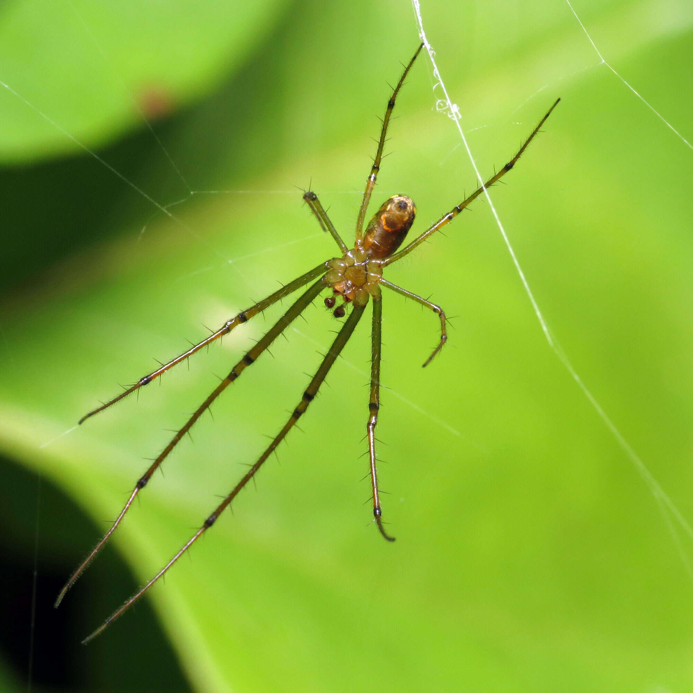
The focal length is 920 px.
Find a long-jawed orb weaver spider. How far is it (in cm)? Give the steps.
Location: (341, 284)
Opposite edges: (88, 638), (558, 102)
Size in pixels = √((558 - 88)² + (638 - 102)²) = 713 px
Actual size ≈ 3.2 cm
Depth = focal length · actual size / size in pixels = 920 · 3.2 / 713 = 4.1 cm
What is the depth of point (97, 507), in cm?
3.9
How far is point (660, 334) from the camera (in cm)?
4.3
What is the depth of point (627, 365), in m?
0.043
